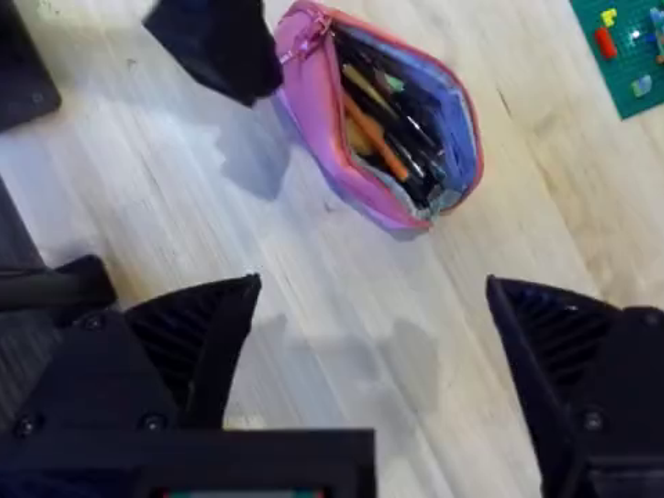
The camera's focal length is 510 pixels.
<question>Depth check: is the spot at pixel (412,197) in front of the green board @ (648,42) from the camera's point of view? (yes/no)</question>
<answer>Yes.</answer>
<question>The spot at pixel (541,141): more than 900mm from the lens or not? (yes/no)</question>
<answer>No.</answer>
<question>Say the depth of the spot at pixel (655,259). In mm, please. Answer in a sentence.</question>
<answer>From the lens, the spot at pixel (655,259) is about 506mm away.</answer>
